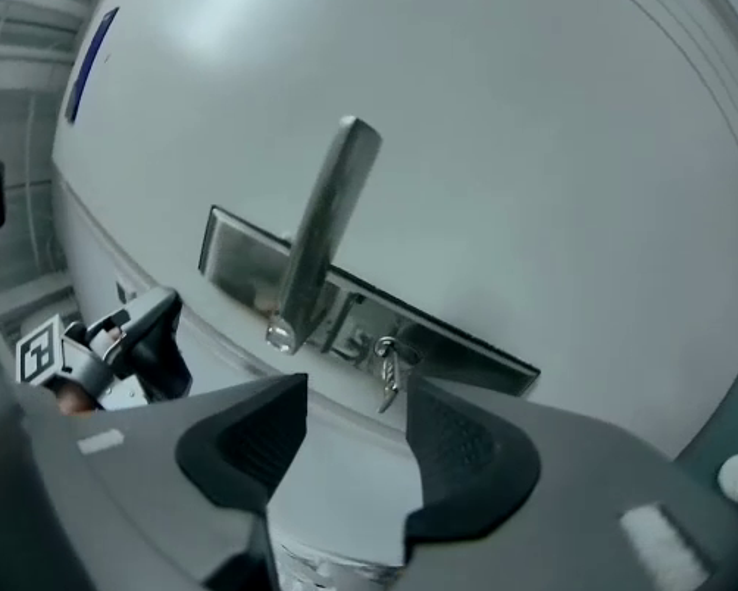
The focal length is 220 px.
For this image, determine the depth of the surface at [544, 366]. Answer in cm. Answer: 16.7 cm
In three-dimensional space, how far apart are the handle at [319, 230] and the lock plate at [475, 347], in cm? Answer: 14.6 cm
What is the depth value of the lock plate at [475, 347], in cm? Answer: 16.5 cm
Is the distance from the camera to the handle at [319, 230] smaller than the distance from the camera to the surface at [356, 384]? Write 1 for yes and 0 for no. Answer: 1
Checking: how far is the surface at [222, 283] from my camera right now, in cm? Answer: 18.9 cm
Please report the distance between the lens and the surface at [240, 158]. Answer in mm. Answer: 148 mm
